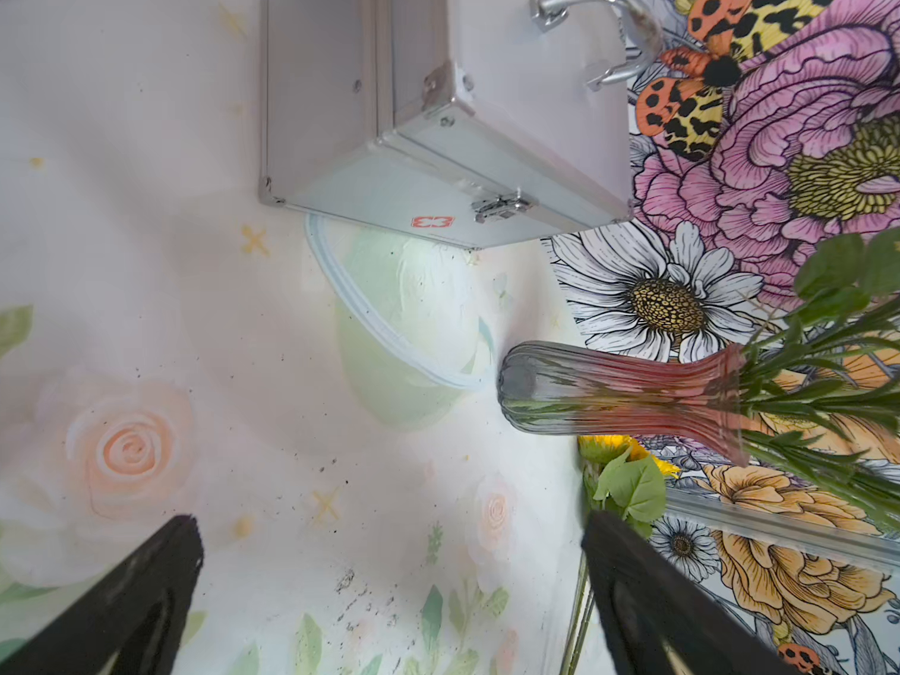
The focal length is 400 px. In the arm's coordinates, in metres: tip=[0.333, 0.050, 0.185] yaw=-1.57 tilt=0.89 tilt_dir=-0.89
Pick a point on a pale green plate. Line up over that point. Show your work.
Pale green plate: at (393, 337)
Going straight down, the gripper lands at: (173, 419)
Gap right in the picture ≈ 0.175 m
Gap up in the picture ≈ 0.041 m
Picture right, in the arm's axes = (cos(yaw), sin(yaw)) = (cos(-1.57), sin(-1.57)) = (0.001, -1.000)
Picture up, in the arm's axes = (-sin(yaw), cos(yaw)) = (1.000, 0.001)
Move = gap right × picture right + gap up × picture up = 0.175 × (0.001, -1.000) + 0.041 × (1.000, 0.001) = (0.041, -0.175) m
Target = tip + move = (0.333, 0.050) + (0.041, -0.175) = (0.374, -0.125) m
Distance to move = √(0.041² + (-0.175)²) = 0.180 m
Lined up before the move (within 0.02 m)? 0.180 ≥ 0.02, so no
